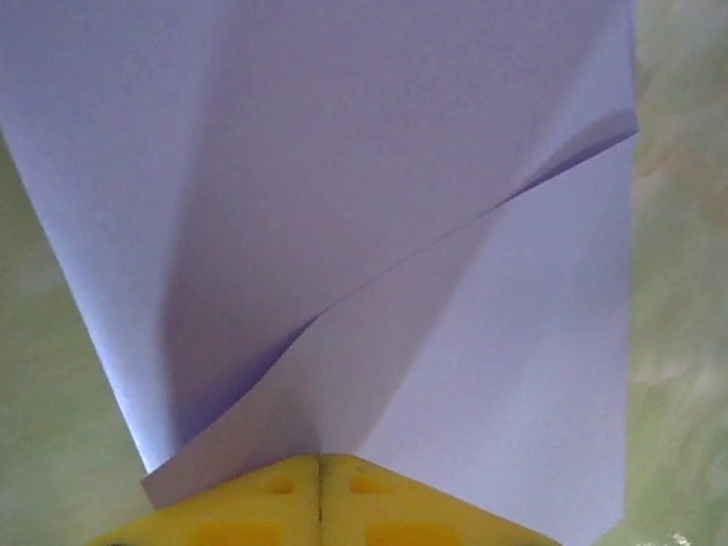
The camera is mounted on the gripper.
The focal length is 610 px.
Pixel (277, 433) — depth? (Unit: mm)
Close to 88 millimeters.
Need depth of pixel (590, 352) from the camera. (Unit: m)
0.130 meters.
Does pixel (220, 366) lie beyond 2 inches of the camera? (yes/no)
Yes
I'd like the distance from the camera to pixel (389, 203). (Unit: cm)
I'd say 8.7 centimeters.
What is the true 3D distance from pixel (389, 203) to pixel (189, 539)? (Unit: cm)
Best guess: 5.0 centimeters.
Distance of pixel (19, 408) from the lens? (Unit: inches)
It's 2.6 inches away.
